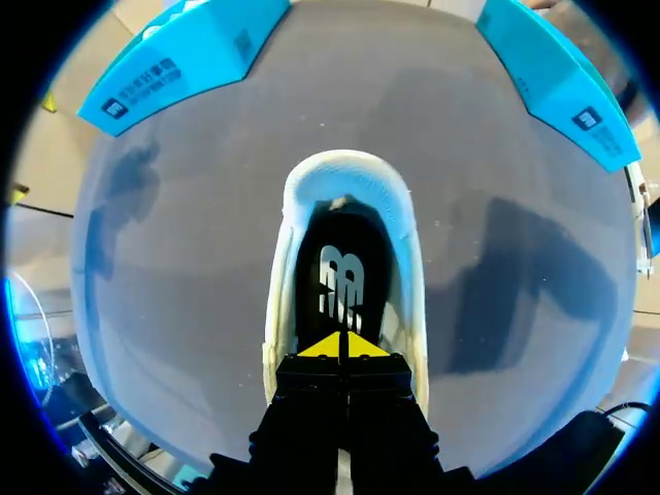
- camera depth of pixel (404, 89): 7.3 inches
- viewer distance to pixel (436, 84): 7.3 inches
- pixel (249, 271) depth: 7.1 inches
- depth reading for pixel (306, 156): 7.2 inches
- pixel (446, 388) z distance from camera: 6.7 inches
